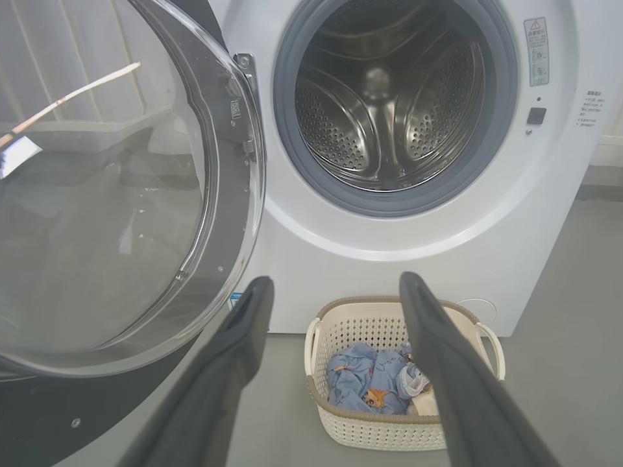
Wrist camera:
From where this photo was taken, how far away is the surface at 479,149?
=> about 0.434 m
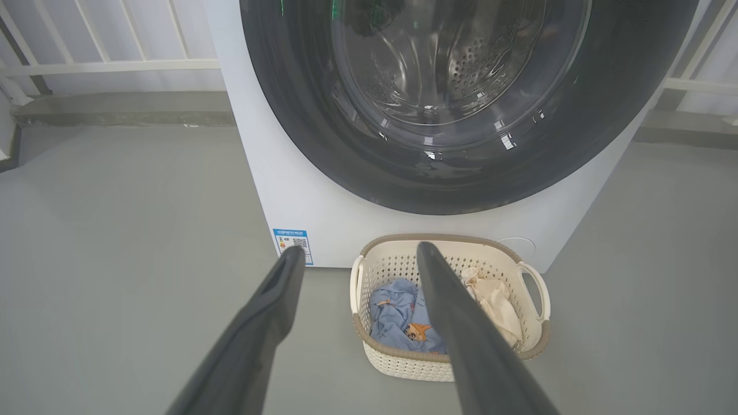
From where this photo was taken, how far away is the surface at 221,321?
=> about 0.542 m
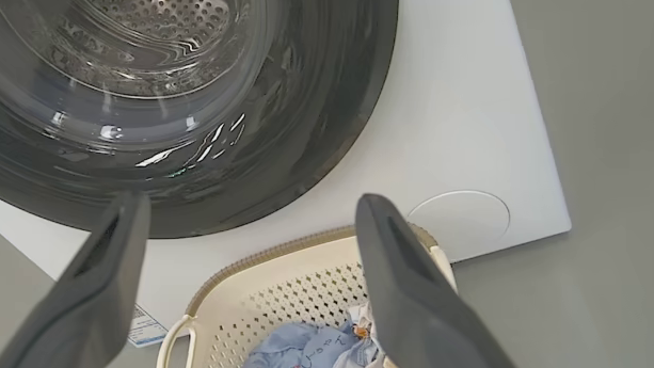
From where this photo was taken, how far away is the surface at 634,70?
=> about 0.734 m
